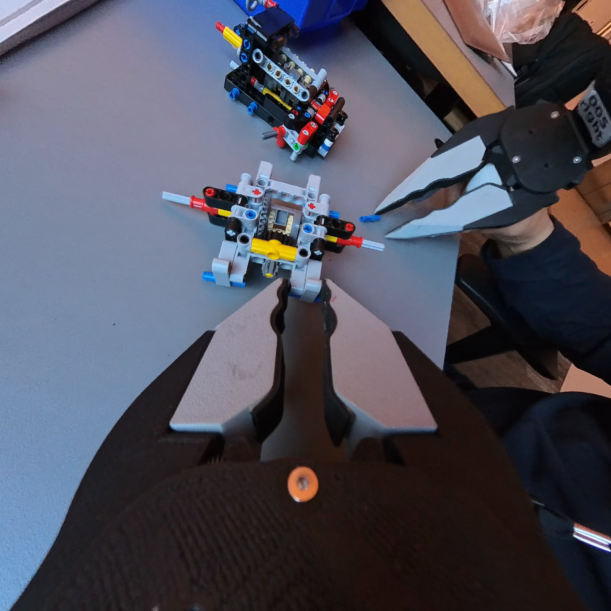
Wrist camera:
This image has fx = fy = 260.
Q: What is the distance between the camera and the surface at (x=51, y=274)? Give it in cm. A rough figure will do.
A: 11 centimetres.
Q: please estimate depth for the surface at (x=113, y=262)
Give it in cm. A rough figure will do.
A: 13 centimetres.
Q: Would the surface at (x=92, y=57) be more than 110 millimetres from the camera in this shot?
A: Yes.
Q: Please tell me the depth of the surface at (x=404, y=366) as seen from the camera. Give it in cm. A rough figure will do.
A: 8 centimetres.
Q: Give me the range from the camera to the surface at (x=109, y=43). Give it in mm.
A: 167 millimetres.
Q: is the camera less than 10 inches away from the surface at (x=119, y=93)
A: Yes.
